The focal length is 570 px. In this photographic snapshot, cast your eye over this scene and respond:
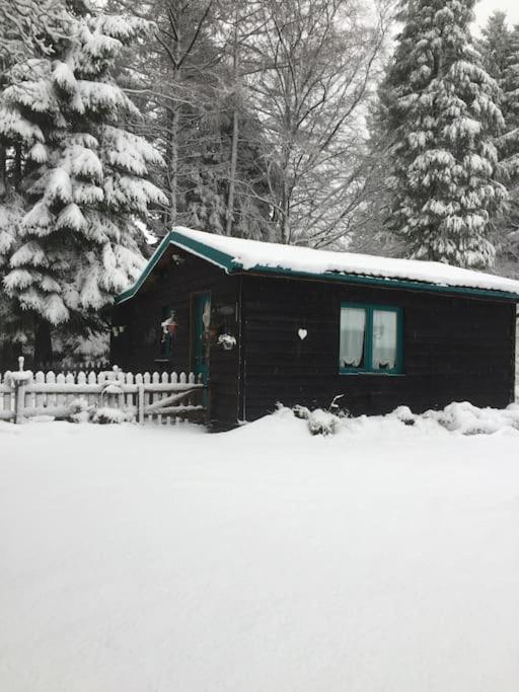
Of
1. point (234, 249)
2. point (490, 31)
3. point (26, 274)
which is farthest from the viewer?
point (490, 31)

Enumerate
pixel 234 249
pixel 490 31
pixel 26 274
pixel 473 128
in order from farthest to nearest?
pixel 490 31 → pixel 473 128 → pixel 26 274 → pixel 234 249

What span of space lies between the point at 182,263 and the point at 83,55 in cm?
767

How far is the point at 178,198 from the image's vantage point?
82.0 ft

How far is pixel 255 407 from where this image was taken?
10.9 meters

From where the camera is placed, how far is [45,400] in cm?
1105

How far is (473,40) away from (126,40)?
1557 centimetres

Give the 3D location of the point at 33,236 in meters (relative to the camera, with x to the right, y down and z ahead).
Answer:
(-6.53, -3.17, 16.47)

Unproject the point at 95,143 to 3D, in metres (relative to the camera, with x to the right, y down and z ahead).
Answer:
(-4.87, -6.03, 16.94)

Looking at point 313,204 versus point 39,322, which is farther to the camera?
point 313,204

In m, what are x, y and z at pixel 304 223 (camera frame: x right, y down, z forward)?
(1.98, -5.38, 24.95)

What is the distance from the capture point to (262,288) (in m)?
11.0

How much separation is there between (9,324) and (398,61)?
1949 centimetres

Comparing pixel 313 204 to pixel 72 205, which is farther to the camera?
pixel 313 204

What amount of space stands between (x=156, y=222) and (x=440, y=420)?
16.5 m

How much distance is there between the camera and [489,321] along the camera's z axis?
14.0 meters

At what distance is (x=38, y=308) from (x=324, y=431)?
32.2ft

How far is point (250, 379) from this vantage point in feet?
35.8

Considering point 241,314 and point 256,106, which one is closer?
point 241,314

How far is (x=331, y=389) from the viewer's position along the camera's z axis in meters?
11.7

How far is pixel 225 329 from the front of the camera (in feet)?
37.7

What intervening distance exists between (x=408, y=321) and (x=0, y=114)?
12.8 metres

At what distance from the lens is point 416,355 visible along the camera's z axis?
504 inches
